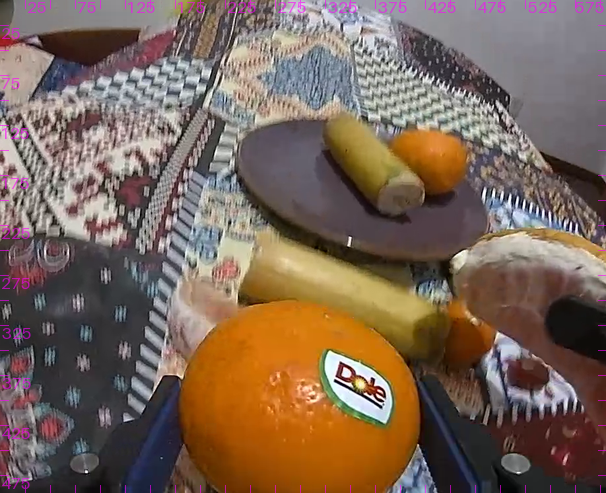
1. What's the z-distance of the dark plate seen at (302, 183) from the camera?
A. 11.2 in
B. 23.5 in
A
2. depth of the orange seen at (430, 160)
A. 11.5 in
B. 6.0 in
A
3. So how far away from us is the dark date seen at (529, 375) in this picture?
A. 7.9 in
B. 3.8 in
A
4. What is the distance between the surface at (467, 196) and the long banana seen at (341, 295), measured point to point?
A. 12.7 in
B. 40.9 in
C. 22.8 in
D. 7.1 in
D
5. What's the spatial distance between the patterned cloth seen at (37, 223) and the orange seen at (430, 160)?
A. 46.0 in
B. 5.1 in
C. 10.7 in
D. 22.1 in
C
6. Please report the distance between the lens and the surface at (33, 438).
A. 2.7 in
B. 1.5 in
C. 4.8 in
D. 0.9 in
C
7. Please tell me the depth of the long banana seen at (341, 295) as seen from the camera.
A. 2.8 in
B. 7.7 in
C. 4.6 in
B
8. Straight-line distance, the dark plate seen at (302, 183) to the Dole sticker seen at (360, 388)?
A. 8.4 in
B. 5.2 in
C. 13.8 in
A
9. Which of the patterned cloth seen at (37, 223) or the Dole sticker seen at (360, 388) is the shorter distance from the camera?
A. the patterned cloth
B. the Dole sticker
B
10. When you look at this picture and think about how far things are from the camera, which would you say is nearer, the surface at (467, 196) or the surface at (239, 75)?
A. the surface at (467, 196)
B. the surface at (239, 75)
A
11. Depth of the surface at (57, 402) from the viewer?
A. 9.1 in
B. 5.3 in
B
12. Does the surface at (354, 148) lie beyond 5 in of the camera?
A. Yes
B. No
A
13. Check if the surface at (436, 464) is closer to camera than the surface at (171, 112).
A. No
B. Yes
B
